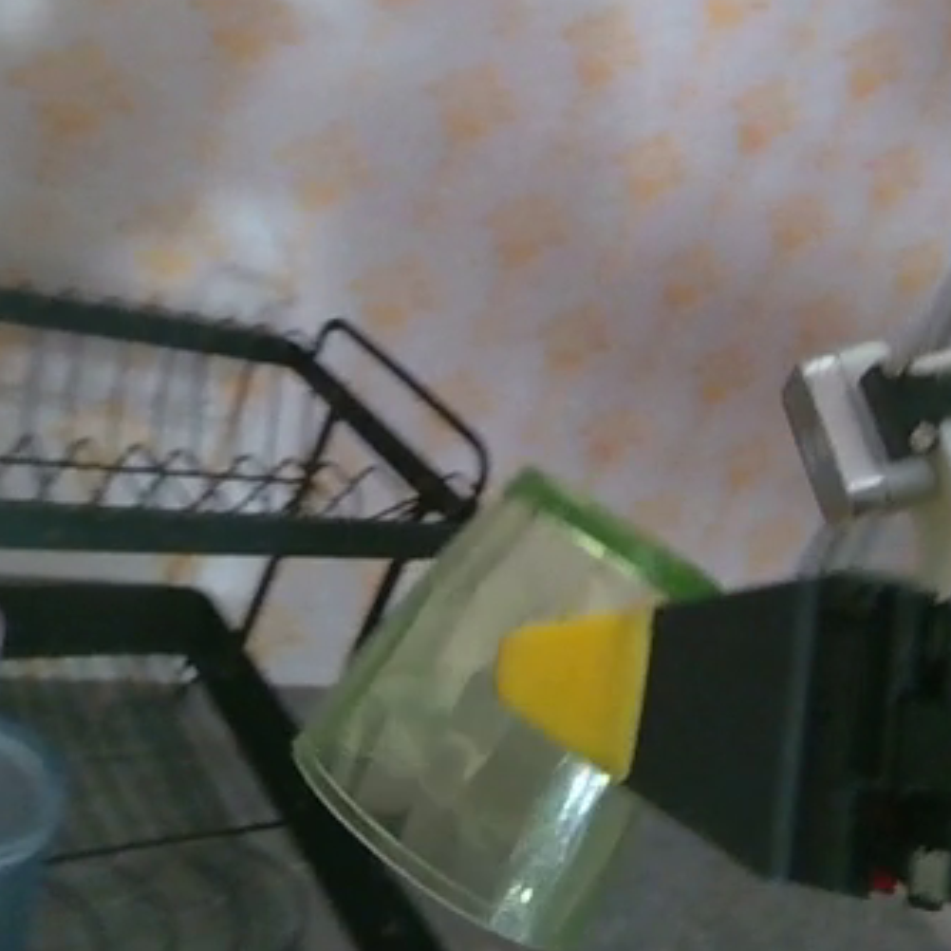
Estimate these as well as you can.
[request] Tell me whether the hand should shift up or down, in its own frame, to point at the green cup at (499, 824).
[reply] Down.
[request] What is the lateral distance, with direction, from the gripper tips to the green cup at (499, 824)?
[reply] Right by 1.1 centimetres.
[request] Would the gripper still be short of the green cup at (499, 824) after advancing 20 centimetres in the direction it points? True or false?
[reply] False.
